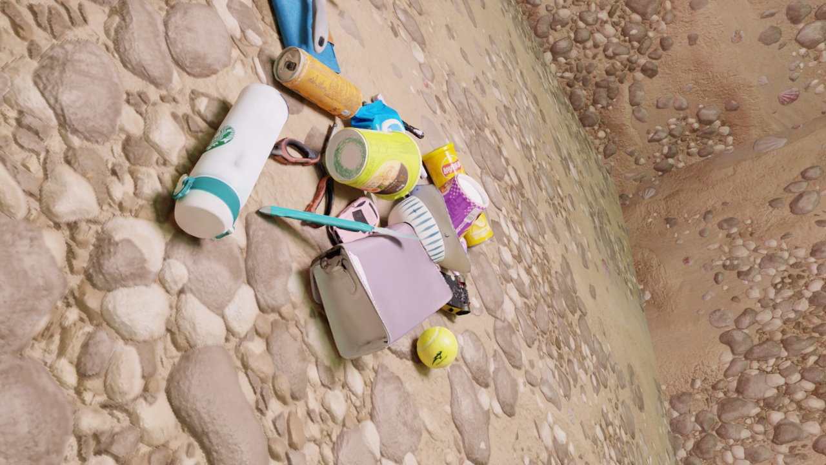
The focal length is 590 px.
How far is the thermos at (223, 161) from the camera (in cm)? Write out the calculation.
Edge pixels: (265, 84), (192, 236)
Physical span parallel to the image plane ≈ 19.2 cm
Span in pixels = √((265 − 192)² + (236 − 84)²) = 169 px
Depth = focal length × physical span / span in pixels = 590 × 19.2 / 169 = 67.0 cm
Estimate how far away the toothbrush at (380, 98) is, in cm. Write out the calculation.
Edge pixels: (375, 95), (423, 179)
Physical span parallel to the image plane ≈ 18.8 cm
Span in pixels = √((423 − 375)² + (179 − 95)²) = 97 px
Depth = focal length × physical span / span in pixels = 590 × 18.8 / 97 = 114.4 cm
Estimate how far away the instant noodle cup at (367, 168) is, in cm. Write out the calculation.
Edge pixels: (325, 163), (421, 163)
Physical span parallel to the image plane ≈ 14.6 cm
Span in pixels = 421 − 325 = 96 px
Depth = focal length × physical span / span in pixels = 590 × 14.6 / 96 = 89.7 cm
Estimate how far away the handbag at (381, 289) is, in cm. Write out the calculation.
Edge pixels: (325, 315), (436, 265)
Physical span parallel to the image plane ≈ 16.9 cm
Span in pixels = √((436 − 325)² + (315 − 265)²) = 122 px
Depth = focal length × physical span / span in pixels = 590 × 16.9 / 122 = 81.7 cm
